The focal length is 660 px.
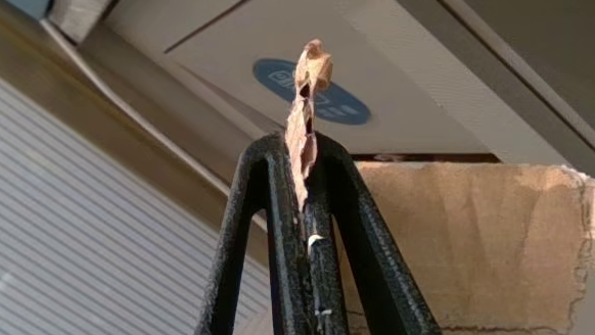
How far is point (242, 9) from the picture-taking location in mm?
434

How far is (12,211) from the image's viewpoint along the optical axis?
2.380 ft

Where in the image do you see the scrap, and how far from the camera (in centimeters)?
(481,254), 14.5 centimeters

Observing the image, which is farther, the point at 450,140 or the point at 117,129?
the point at 117,129

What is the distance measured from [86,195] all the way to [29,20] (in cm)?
21.1

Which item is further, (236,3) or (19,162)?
(19,162)

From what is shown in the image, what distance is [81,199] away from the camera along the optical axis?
2.475 ft

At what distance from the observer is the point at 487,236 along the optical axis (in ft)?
0.478

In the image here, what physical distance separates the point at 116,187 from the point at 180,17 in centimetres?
31.5

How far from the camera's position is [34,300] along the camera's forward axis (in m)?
0.738

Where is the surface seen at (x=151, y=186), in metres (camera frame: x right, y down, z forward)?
(-0.176, 0.022, 0.778)

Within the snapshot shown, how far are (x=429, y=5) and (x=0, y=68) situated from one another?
0.538 meters

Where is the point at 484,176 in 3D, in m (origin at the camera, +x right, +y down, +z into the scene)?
(0.040, 0.002, 0.148)

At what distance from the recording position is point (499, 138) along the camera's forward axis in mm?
384

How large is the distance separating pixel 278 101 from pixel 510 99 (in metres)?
0.271

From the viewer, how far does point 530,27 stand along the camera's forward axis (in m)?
0.342

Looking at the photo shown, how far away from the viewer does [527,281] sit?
145mm
